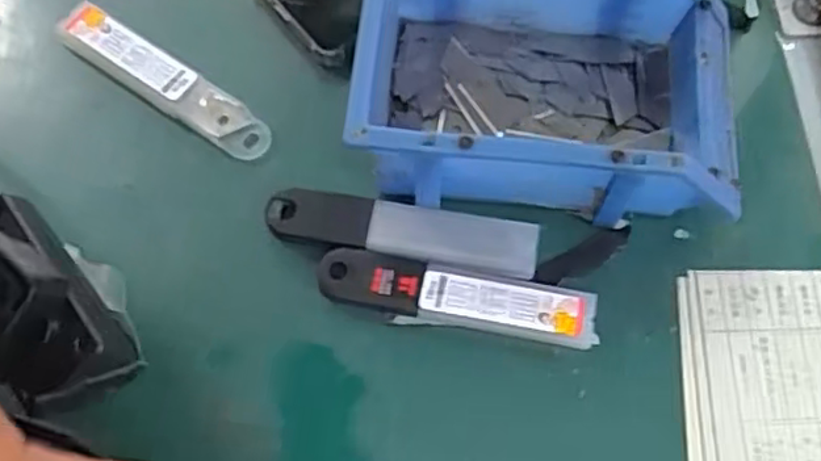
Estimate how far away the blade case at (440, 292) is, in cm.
36.9
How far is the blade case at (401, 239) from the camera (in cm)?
37.9
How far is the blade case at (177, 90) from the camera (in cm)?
40.3
